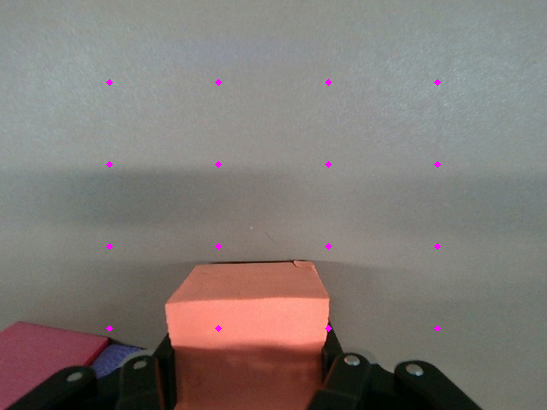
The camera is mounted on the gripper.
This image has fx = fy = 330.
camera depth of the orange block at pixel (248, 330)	12 cm
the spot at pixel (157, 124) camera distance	17 cm
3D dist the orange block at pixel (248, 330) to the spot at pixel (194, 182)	9 cm
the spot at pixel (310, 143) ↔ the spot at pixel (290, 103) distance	2 cm
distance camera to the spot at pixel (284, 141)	17 cm
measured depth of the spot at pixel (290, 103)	17 cm
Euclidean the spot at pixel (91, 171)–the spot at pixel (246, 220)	9 cm
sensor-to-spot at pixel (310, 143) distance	17 cm
